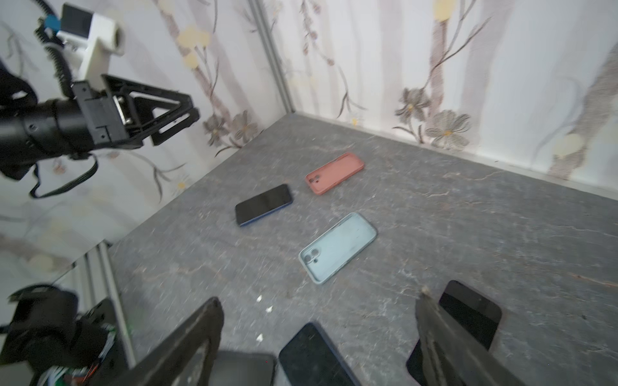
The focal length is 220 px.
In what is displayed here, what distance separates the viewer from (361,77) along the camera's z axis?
2.039ft

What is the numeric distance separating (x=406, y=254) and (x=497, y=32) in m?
0.405

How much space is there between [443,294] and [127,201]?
0.809 meters

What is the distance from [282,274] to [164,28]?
0.653m

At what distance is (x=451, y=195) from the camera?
45.2 centimetres

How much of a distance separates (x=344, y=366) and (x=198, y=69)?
767 mm

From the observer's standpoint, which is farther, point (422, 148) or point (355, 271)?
point (422, 148)

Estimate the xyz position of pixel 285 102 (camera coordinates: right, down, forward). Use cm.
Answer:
(-12.6, -31.7, 89.2)

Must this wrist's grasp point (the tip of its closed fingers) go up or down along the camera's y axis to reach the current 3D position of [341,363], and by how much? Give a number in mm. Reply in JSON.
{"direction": "down", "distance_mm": 186}

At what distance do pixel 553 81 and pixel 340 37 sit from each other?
0.460m

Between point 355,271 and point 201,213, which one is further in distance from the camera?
point 201,213

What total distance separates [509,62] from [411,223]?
12.87 inches

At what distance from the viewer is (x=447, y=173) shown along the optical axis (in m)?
0.492

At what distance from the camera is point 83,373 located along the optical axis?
0.373 m

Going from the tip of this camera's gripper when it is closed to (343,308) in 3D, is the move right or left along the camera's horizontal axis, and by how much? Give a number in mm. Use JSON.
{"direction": "right", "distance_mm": 44}

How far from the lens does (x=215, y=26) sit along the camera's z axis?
643 mm

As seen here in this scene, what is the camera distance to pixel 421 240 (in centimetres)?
40.4

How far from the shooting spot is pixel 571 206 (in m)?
0.380

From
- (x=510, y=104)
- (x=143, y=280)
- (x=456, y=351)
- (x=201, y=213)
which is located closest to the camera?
(x=456, y=351)

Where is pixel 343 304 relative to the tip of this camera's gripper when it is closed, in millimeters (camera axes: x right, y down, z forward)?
(46, 135, 268)

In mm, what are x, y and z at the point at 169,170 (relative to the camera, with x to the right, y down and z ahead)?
(-464, -42, 687)

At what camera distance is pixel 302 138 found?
2.398 ft

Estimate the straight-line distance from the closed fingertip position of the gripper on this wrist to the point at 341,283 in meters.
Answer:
0.315

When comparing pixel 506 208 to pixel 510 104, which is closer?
pixel 506 208

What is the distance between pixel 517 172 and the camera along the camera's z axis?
1.489 feet

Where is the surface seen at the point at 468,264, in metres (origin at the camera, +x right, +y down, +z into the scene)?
(0.247, 0.122, 0.358)

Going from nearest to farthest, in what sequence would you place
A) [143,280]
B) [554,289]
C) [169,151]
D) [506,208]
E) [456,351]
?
[456,351] → [554,289] → [506,208] → [143,280] → [169,151]
